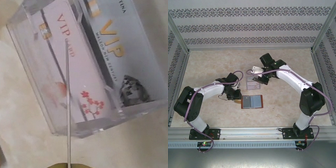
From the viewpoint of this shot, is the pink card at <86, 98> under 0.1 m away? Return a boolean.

false

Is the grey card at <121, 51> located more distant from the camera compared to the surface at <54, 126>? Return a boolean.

false

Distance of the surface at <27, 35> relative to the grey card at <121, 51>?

Approximately 0.080 m.

